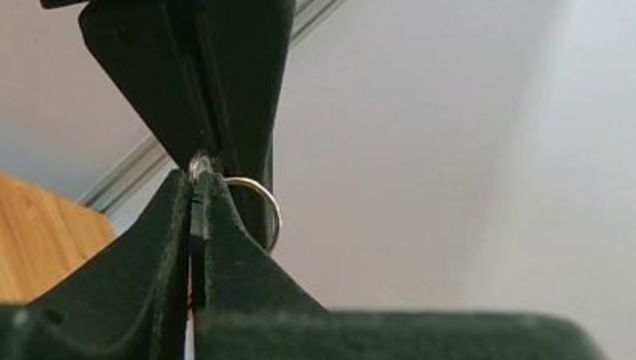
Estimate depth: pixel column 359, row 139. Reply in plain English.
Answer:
Roughly 797 mm from the viewpoint.
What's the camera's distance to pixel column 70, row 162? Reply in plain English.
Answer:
Estimated at 830 mm.
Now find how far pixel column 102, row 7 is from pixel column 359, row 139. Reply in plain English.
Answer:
They're about 648 mm apart.
